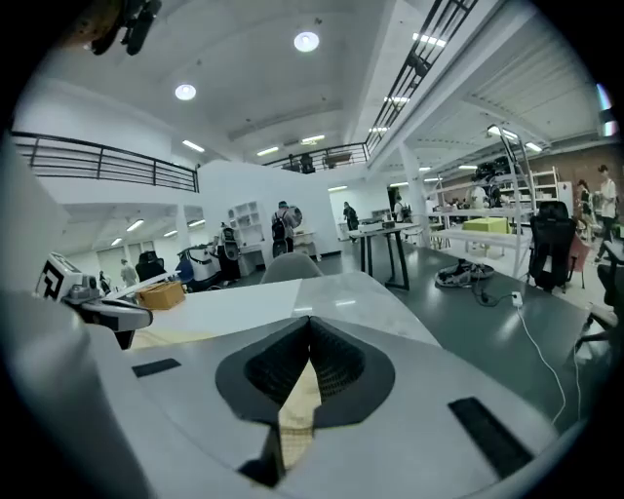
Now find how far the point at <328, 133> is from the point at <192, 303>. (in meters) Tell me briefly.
About 9.16 m.

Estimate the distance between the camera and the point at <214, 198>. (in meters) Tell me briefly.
Close to 3.91 m.

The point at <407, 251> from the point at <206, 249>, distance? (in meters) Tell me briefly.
Best guess: 4.77 m.

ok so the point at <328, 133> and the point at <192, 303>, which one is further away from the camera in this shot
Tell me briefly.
The point at <328, 133> is further away.

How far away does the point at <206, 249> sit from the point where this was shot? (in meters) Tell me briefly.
About 3.29 m.

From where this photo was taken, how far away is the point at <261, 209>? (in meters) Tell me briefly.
Maybe 3.84 m.

